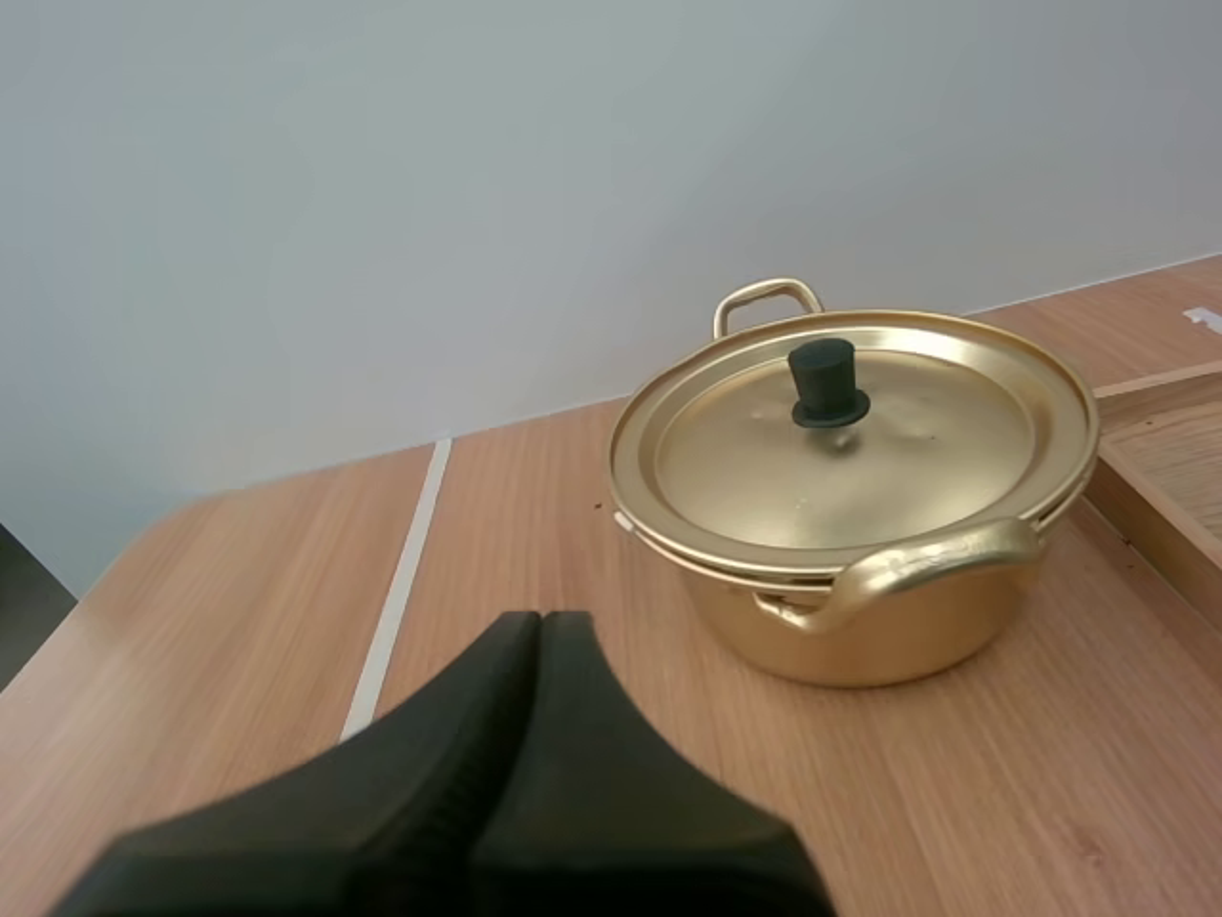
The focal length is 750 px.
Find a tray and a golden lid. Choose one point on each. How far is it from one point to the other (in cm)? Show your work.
Tray: at (1156, 486), depth ≈ 27.1 cm
Golden lid: at (978, 430), depth ≈ 24.8 cm
Difference across the image ≈ 8.0 cm
Depth difference = 27.1 − 24.8 = 2.3 cm
Total distance = √(difference across the image² + depth difference²) = √(8.0² + 2.3²) = 8.3 cm
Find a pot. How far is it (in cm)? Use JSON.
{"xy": [854, 482], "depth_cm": 23.9}
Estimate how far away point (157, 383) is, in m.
0.47
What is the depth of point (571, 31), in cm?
37.4
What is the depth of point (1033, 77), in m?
0.40
